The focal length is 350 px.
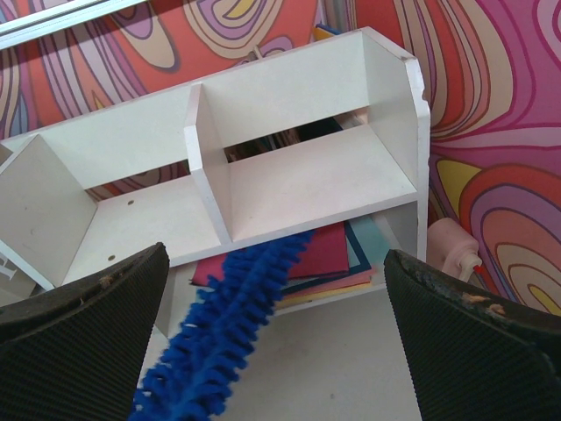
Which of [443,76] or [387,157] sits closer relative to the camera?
[387,157]

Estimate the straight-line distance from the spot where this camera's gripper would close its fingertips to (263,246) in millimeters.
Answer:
191

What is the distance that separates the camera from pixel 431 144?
1.672 ft

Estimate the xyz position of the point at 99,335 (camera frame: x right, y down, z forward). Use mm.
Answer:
(-49, 33, 94)

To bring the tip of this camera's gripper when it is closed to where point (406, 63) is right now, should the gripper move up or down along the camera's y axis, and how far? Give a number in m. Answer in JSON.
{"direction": "up", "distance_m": 0.136}

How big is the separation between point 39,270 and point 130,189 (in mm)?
402

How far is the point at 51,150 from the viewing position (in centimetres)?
39.3

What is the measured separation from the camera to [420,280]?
4.48 inches

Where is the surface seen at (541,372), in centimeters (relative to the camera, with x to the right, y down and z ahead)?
(4.7, 2.8, 6.1)

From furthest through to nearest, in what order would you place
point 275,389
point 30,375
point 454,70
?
point 275,389, point 454,70, point 30,375

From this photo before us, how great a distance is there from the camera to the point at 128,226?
40.0 centimetres

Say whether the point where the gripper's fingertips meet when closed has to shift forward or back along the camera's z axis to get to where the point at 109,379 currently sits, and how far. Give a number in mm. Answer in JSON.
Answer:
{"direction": "back", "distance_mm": 49}

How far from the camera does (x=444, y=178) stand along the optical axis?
1.684ft

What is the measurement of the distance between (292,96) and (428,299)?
325 millimetres

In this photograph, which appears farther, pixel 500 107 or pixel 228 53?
pixel 228 53

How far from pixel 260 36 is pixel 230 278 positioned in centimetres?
51.0

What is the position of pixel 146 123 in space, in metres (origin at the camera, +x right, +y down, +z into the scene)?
(-0.149, -0.102, 0.387)

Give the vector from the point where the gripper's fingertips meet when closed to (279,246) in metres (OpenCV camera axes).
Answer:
(0.001, 0.014, 0.187)

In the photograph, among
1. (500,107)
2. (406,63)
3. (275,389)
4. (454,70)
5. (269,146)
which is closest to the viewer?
(406,63)

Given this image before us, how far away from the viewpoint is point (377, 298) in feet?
1.753

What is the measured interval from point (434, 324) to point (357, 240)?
35.5cm

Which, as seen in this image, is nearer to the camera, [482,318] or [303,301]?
[482,318]

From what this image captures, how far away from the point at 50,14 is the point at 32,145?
0.269 m

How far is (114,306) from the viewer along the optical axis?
10.2cm

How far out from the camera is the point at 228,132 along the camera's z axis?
0.408m

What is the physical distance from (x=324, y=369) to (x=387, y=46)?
0.400m

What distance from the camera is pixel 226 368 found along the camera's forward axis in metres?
0.273
